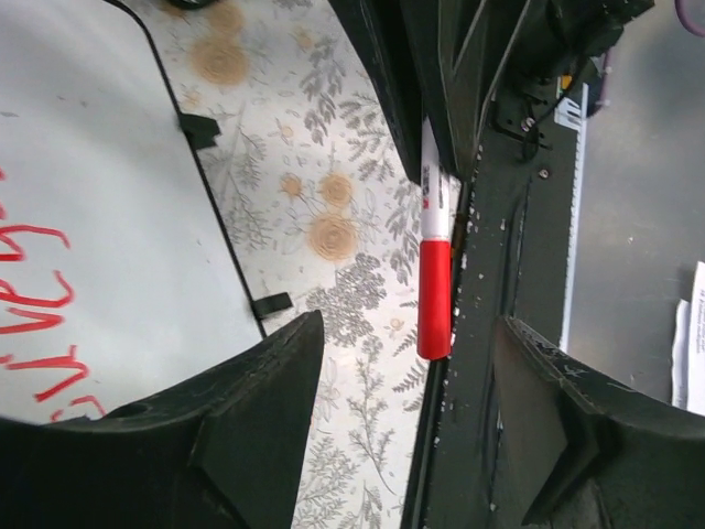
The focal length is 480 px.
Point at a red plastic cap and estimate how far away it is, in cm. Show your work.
Position in the image: (435, 330)
Edges: (434, 240), (434, 359)
Apparent span = 359 - 240 = 119 px
Physical span ≈ 4.2 cm
Distance from the camera = focal length * physical span / apparent span = 480 * 4.2 / 119 = 16.9 cm
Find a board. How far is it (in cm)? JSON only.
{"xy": [97, 308], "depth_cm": 23.5}
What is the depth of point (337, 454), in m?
0.38
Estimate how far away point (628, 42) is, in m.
0.60
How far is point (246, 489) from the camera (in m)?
0.08
